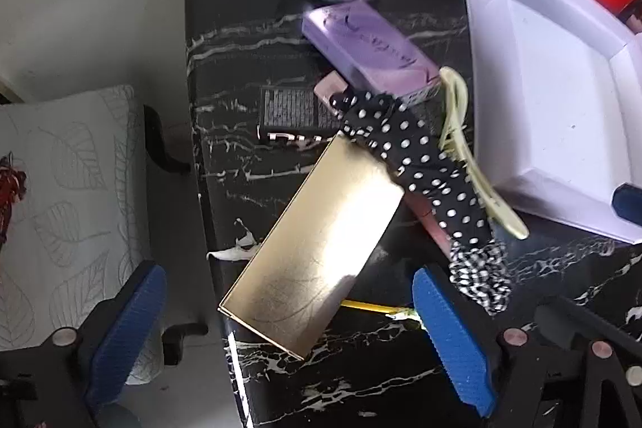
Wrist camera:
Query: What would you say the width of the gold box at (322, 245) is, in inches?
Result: 1.7
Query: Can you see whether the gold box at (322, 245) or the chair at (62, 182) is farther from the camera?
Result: chair
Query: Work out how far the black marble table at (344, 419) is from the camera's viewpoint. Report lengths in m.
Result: 0.157
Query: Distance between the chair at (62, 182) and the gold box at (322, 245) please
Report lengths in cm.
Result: 48.1
